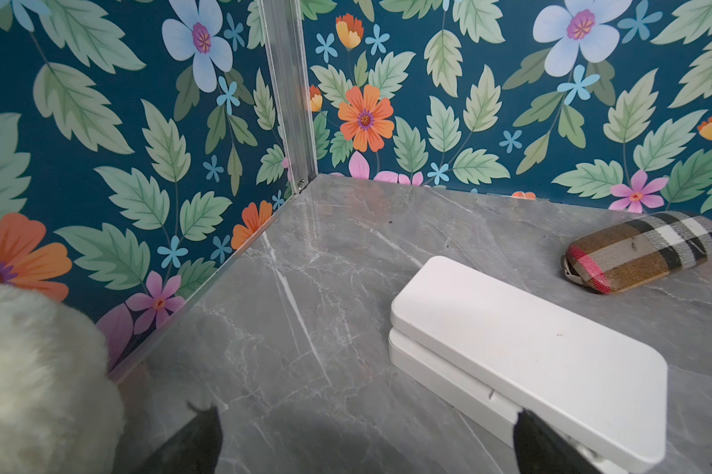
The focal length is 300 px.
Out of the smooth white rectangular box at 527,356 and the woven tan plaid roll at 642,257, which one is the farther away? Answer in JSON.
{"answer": "woven tan plaid roll"}
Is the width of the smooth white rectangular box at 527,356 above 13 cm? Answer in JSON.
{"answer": false}
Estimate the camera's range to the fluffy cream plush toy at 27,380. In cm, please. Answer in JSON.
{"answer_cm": 11.4}
